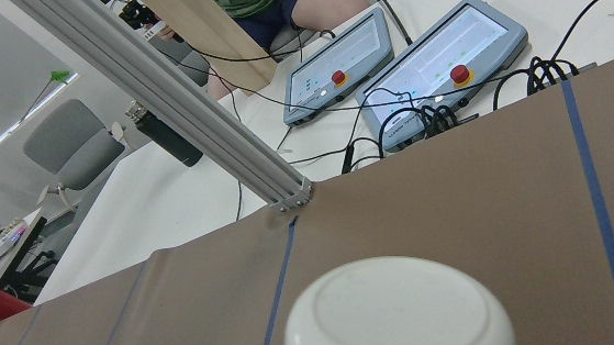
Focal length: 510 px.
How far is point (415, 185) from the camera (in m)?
0.613
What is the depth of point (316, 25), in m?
1.535
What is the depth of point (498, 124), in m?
0.589
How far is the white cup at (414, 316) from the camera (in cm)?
14.9
